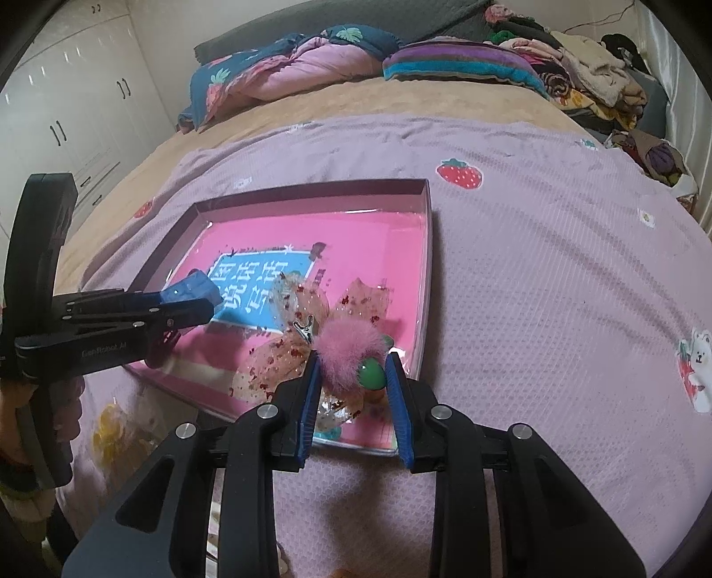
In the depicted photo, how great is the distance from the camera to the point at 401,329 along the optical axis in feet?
0.61

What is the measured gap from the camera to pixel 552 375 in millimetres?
137

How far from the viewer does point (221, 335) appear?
212 mm

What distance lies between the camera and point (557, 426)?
11.7cm

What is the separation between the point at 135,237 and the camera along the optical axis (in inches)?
13.46

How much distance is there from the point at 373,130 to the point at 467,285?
1.151 ft

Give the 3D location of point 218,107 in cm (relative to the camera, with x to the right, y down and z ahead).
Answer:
(-60.8, -83.6, 91.3)

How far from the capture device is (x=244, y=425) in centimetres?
6.7

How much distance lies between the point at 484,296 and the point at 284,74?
1.18 m

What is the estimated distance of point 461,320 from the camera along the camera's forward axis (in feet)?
0.58

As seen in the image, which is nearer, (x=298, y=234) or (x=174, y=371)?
(x=174, y=371)

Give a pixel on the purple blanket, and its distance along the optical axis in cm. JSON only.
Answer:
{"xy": [556, 276], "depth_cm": 17.7}

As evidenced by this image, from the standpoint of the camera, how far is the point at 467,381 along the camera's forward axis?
15.2cm

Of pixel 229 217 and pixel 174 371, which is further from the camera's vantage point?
pixel 229 217

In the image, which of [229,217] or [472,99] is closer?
[229,217]

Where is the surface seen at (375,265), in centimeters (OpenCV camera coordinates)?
(1.9, -2.2, 22.6)

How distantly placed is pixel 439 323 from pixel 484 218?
12.3 cm

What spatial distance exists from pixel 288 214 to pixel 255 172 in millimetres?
159

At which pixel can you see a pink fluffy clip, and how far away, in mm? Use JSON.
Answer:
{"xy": [349, 351], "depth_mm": 122}
